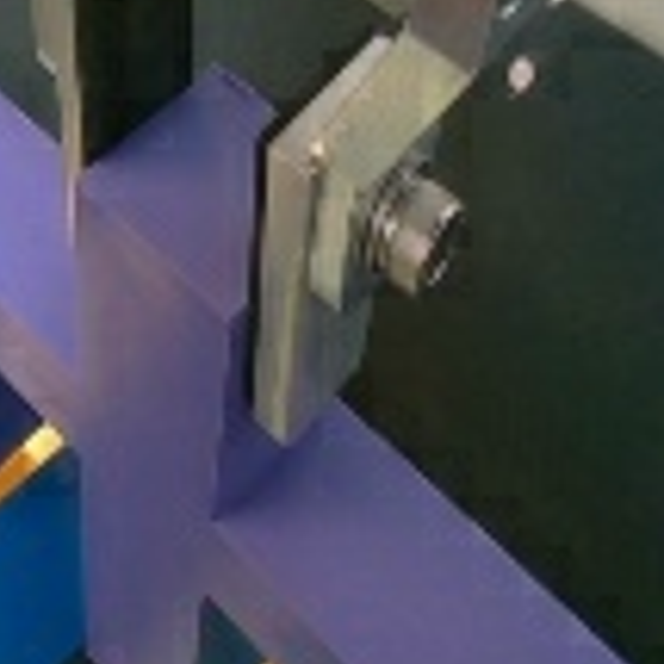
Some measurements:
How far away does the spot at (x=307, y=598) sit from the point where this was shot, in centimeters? 15.0
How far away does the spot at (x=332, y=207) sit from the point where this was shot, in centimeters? 11.7
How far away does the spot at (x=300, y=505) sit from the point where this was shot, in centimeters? 15.9
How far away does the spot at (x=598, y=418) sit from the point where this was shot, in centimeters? 29.9
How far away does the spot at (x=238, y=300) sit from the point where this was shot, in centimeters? 13.3
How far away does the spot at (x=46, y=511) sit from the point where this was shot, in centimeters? 22.6
